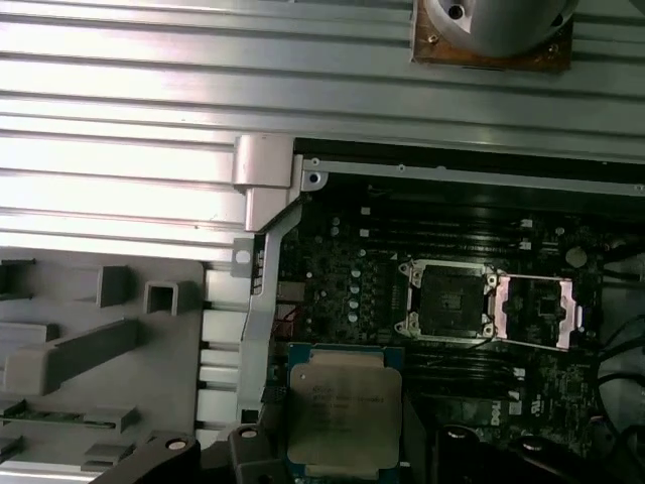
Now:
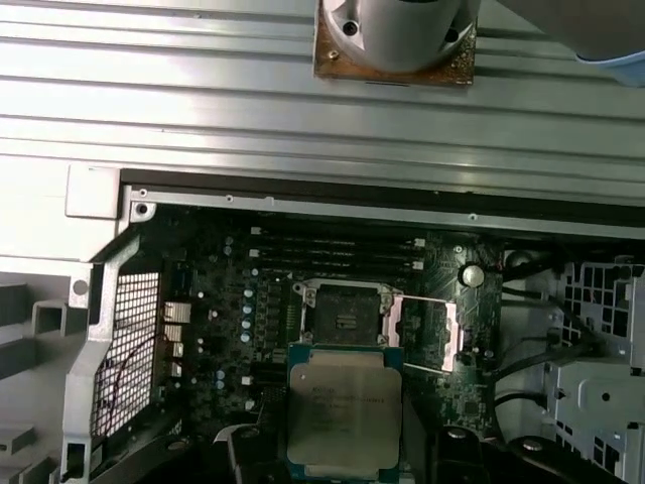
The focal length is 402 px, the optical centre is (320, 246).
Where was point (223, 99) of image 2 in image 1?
[326, 82]
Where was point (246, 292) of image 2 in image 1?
[353, 273]
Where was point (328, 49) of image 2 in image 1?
[427, 34]
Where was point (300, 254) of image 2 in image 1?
[406, 235]
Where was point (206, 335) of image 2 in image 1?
[312, 315]
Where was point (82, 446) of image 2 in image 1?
[255, 412]
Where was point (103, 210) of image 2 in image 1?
[276, 178]
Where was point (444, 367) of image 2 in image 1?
[560, 344]
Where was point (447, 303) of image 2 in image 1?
[563, 280]
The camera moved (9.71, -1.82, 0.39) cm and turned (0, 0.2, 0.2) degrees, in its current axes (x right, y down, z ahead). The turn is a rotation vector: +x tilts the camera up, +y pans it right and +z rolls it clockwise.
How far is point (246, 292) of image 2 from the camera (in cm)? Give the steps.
Same point in image 1: (353, 273)
Lens distortion: small
With the camera's turn undone = (353, 273) rotated by (0, -0.2, -0.2) degrees = (352, 273)
Parallax in x = 352 - 246 = 106 px
Pixels from centre = 352 - 320 = 32 px
Depth = (focal length * move right - pixels from centre * move ahead) / parallax = (402 * 9.71 - 32 * 0.39) / 106 = (3903.42 - 12.48) / 106 = 3890.94 / 106 = 36.7 cm
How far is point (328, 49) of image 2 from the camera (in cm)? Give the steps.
Same point in image 1: (427, 34)
Lens distortion: small
With the camera's turn undone = (427, 34) rotated by (0, -0.2, -0.2) degrees = (425, 34)
Parallax in x = 425 - 328 = 97 px
Pixels from centre = 425 - 320 = 105 px
Depth = (focal length * move right - pixels from centre * move ahead) / parallax = (402 * 9.71 - 105 * 0.39) / 97 = (3903.42 - 40.95) / 97 = 3862.47 / 97 = 39.8 cm
